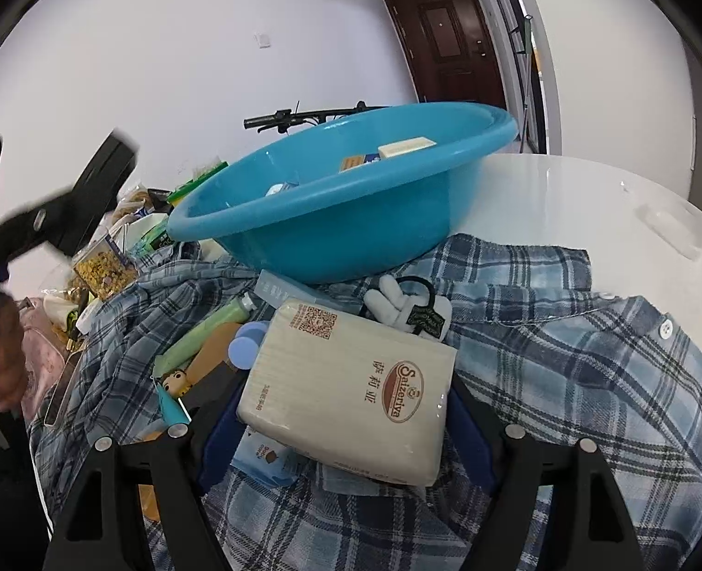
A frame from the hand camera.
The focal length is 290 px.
farther from camera (the surface at (465,159) vs the surface at (200,295))	The surface at (200,295).
the surface at (144,346) camera distance	220 mm.
the surface at (371,248) depth from viewpoint	188 mm.
measured depth of the surface at (474,254)	203 mm.
the surface at (557,419) camera distance	100 mm.
est. distance the surface at (144,346) to the surface at (557,419)	327 mm.
Euclidean distance the surface at (371,248) to the surface at (465,159)	86 mm.
camera-to-surface at (425,409) distance	91 mm.
